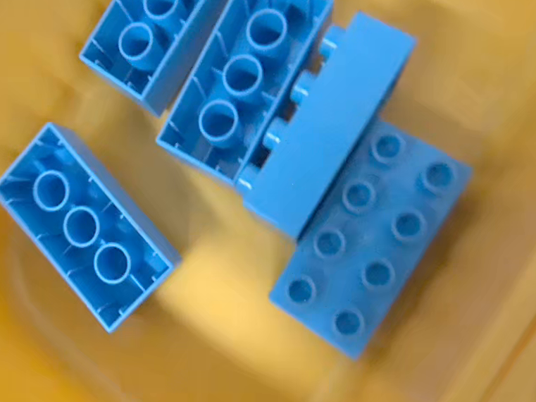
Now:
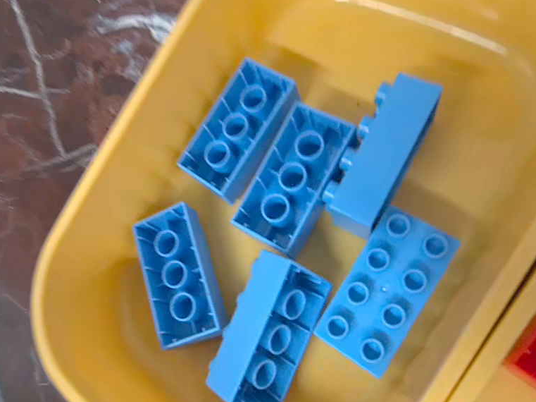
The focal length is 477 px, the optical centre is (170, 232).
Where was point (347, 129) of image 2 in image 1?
[317, 10]
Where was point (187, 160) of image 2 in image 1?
[93, 51]
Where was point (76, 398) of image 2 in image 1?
out of view
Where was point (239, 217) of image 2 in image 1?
[168, 135]
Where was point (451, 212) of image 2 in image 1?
[455, 127]
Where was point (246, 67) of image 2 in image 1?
out of view
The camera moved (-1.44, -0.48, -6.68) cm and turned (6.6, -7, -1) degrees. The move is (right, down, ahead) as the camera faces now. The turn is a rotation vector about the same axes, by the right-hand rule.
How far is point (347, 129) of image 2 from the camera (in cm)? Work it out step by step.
Match in image 1: (317, 10)
Lens distortion: small, but non-square pixels can throw off triangulation
Depth by eye: about 22.0 cm
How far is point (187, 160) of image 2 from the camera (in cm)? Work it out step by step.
Match in image 1: (93, 51)
Lens distortion: small, but non-square pixels can throw off triangulation
Depth by eye: about 25.1 cm
